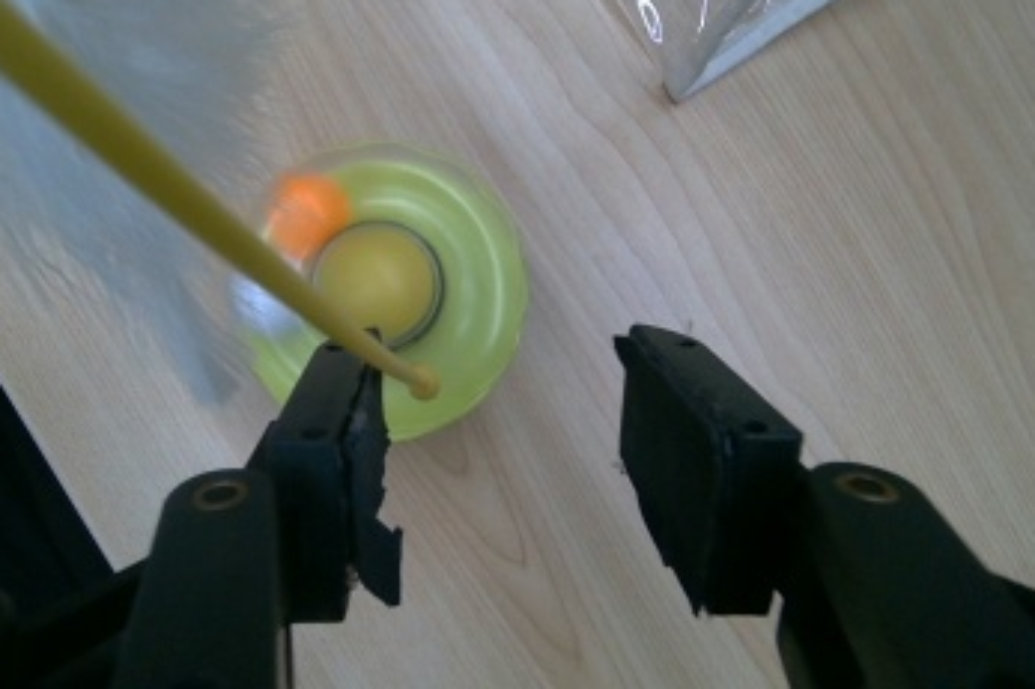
From this vantage point, how far off is the orange ball at [311, 213]? Roughly is fine. 0.18 m
width check, the orange ball at [311, 213] vs 0.05 m: is it wider nope
